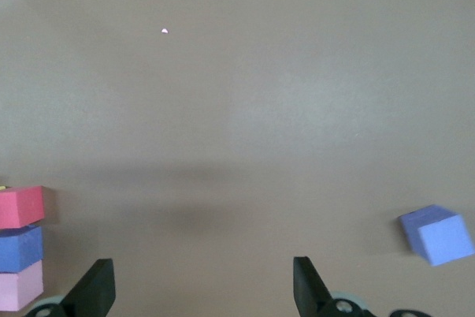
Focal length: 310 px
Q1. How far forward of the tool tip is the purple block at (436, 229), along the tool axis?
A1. 247 mm

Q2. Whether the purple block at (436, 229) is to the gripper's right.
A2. yes

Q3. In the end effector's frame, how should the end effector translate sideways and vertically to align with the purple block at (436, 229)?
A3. right: 308 mm, then down: 81 mm

